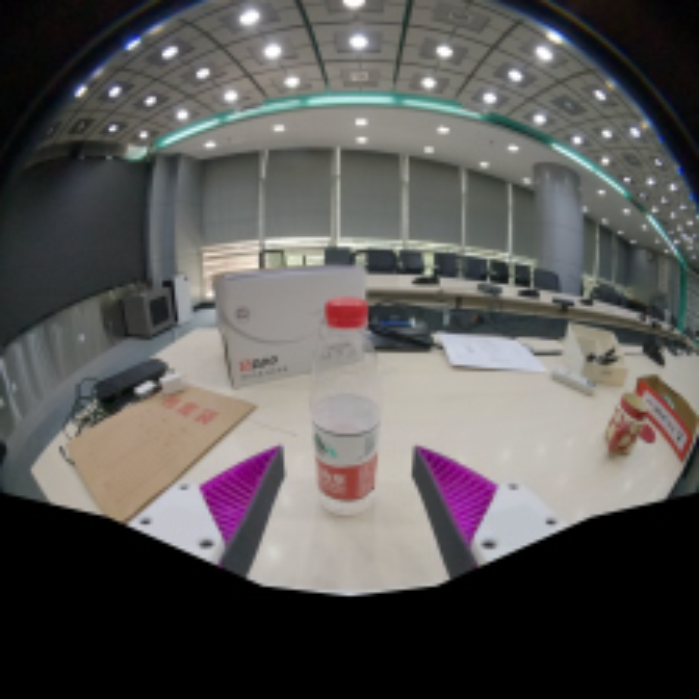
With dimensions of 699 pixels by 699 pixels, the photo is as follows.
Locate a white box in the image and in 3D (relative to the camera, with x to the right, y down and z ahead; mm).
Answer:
(288, 319), at (-123, -55, 526)

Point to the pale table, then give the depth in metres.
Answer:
(469, 422), 0.422 metres

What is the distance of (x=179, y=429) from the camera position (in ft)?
1.231

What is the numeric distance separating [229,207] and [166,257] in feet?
5.131

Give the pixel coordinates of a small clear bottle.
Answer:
(344, 407)

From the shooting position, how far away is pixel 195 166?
351.1 cm

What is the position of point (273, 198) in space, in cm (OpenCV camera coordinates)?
(-145.5, -279.0, 437.9)

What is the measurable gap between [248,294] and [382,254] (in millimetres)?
4383

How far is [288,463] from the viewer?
0.336 meters

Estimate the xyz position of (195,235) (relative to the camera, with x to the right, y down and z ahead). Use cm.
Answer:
(-286.0, -205.9, 408.0)

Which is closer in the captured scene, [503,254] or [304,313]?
[304,313]

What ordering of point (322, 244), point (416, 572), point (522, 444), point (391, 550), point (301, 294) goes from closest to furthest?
point (416, 572) < point (391, 550) < point (522, 444) < point (301, 294) < point (322, 244)

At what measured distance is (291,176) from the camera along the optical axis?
4273mm

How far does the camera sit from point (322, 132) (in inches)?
131.14

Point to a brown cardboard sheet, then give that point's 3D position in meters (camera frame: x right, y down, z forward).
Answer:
(151, 444), at (-0.319, 0.154, 0.325)

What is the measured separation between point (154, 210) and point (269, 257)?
233.2cm

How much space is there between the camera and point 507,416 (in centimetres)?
42.9

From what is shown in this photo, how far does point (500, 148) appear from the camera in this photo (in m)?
2.959

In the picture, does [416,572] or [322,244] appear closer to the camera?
[416,572]

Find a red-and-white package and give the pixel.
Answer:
(663,416)

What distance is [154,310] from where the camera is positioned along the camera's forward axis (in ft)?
9.723

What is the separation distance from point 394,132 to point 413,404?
4.508 m
